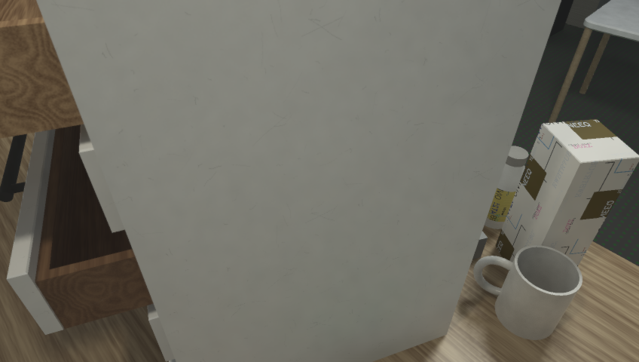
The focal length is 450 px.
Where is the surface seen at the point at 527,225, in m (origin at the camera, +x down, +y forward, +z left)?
(0.054, 0.545, -0.252)

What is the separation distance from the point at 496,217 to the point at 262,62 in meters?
0.506

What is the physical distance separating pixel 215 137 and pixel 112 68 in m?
0.063

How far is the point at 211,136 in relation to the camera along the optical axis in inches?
9.81

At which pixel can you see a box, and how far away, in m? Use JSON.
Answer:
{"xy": [567, 188], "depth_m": 0.466}

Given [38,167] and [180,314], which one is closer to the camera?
[180,314]

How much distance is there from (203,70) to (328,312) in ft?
0.842

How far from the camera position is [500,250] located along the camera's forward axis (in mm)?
613

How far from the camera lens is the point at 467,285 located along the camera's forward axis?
0.575 meters

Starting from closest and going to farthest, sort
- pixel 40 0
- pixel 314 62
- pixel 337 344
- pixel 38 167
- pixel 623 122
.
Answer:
1. pixel 40 0
2. pixel 314 62
3. pixel 38 167
4. pixel 337 344
5. pixel 623 122

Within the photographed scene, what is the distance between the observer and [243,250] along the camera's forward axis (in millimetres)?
314

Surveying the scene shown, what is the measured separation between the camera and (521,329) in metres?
0.512

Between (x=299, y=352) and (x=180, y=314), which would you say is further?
(x=299, y=352)

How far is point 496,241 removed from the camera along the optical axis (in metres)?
0.633

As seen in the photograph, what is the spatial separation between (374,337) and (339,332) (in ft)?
0.168

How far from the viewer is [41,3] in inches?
7.20

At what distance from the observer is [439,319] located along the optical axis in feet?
1.608

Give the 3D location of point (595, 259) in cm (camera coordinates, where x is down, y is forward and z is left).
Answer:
(10.7, 60.9, -37.5)

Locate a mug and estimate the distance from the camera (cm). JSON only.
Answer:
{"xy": [527, 300], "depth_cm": 48.4}
